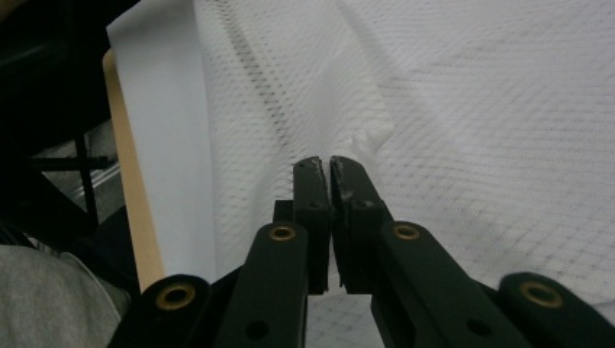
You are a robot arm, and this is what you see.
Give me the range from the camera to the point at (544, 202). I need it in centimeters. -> 14.6
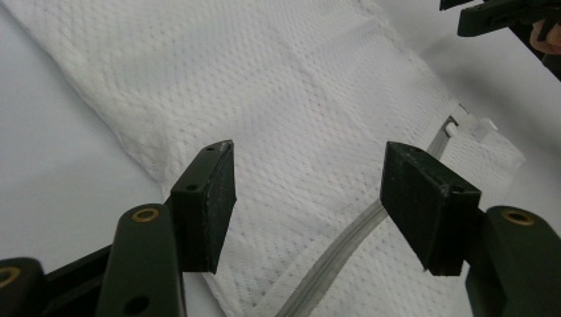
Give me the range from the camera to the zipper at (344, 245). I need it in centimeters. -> 17.3
